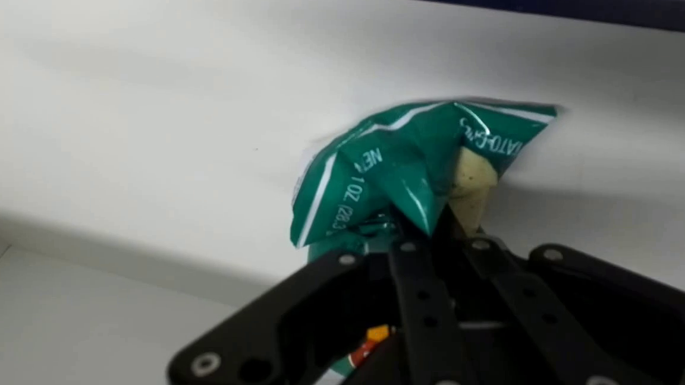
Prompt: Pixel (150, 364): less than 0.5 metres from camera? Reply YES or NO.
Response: YES

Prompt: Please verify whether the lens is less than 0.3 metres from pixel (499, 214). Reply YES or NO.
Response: YES

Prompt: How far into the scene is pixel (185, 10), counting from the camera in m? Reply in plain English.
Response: Relative to the camera, pixel (185, 10) sits at a depth of 0.164 metres.

